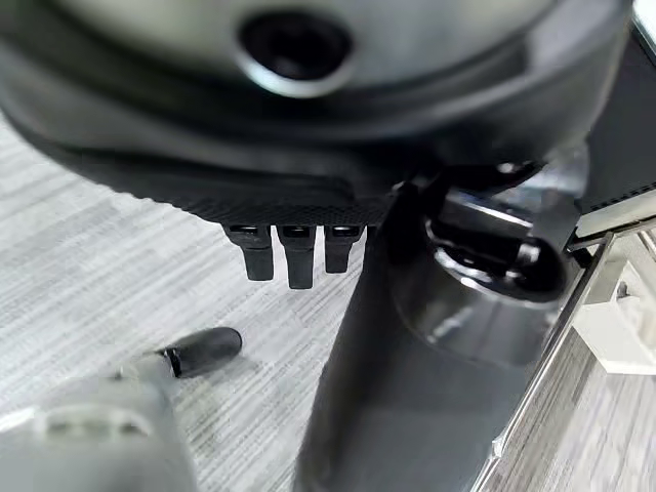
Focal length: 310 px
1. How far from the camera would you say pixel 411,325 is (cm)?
7.7 centimeters
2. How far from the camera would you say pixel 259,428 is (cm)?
61.3 centimeters
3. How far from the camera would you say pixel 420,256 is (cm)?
7.2 centimeters
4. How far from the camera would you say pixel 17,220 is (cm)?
52.9 centimeters
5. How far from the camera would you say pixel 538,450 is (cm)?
89.2 centimeters
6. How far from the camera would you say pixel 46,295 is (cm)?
52.4 centimeters
